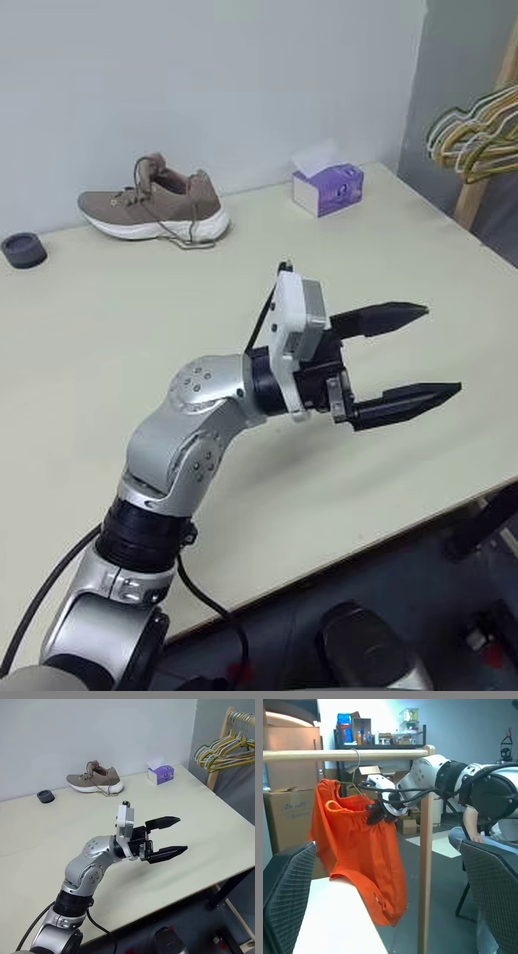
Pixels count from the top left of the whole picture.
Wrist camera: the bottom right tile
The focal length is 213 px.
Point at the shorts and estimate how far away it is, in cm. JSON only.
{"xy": [357, 855], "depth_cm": 57.4}
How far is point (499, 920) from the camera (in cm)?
7.4
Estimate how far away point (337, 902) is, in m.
0.451
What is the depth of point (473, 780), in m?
0.312
